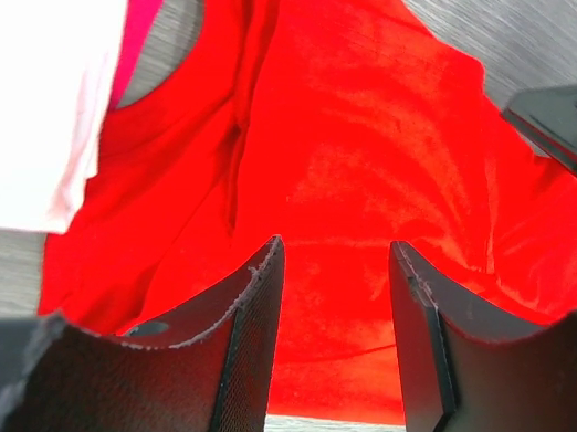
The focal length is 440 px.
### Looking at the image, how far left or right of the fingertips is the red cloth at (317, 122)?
Left: 1.3 cm

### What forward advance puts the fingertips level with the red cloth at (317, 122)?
10.6 cm

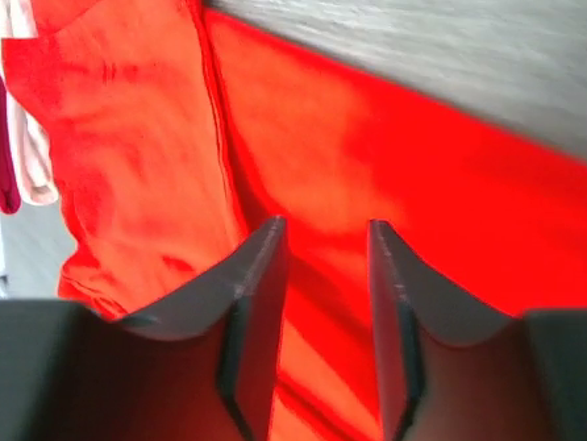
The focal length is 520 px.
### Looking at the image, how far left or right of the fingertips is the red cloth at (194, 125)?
Left: 6.3 cm

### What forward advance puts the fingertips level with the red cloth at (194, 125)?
8.5 cm

